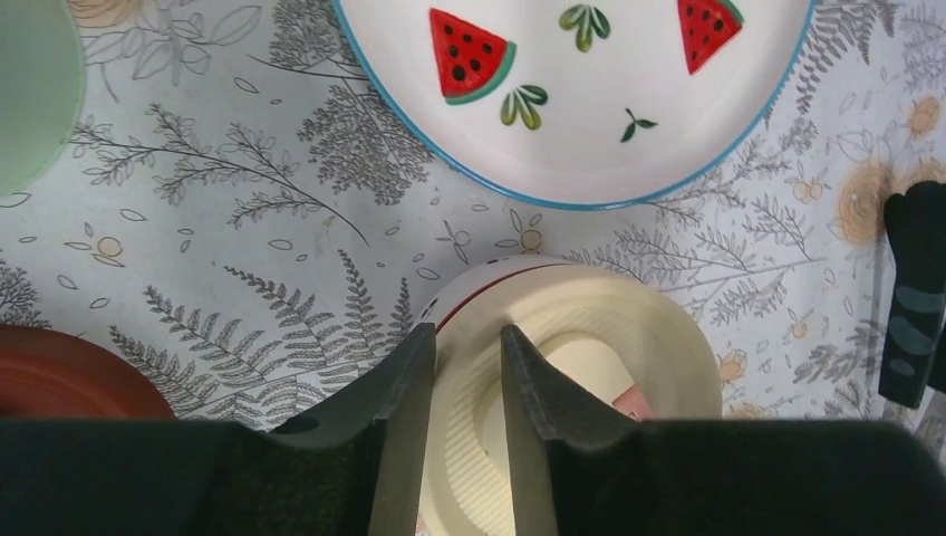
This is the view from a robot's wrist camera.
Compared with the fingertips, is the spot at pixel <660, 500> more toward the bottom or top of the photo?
Bottom
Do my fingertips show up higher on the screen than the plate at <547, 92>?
No
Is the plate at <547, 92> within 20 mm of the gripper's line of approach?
No
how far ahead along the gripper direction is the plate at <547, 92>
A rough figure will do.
100 mm
